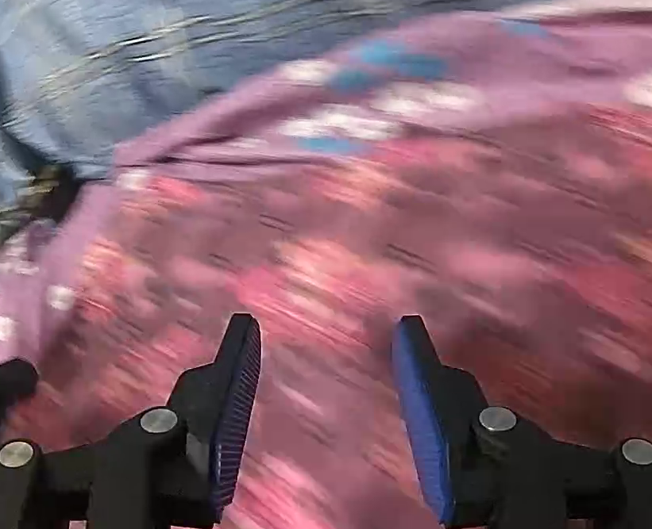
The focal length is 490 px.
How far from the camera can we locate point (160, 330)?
9.67 inches

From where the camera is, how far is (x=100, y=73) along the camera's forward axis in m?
0.344

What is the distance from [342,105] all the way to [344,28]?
4.8 cm

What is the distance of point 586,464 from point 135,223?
31.9cm

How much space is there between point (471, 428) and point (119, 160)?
38.5cm

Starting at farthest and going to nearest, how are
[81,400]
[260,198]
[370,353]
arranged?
[260,198] → [81,400] → [370,353]

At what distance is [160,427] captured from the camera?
7.6 centimetres

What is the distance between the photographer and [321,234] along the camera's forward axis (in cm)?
23.0

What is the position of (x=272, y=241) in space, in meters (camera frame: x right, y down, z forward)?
(-0.027, -0.012, 0.249)

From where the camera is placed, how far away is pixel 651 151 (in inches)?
5.94

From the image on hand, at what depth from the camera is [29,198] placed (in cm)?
42.4

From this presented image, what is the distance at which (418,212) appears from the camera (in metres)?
0.202

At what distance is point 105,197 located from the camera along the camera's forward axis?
1.226 ft

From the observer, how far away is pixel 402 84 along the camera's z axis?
26.6cm

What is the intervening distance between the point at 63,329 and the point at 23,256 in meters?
0.168

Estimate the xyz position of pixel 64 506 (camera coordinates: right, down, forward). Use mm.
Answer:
(-42, 41, 65)

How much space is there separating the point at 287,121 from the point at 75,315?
191 millimetres

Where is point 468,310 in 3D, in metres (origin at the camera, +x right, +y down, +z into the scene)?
(0.048, 0.016, 0.159)

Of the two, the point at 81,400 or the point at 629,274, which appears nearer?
the point at 629,274

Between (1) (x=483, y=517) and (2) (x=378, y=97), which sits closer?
(1) (x=483, y=517)

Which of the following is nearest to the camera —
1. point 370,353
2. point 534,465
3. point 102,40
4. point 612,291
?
point 534,465

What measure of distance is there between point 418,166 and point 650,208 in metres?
0.108

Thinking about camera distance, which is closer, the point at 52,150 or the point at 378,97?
the point at 378,97
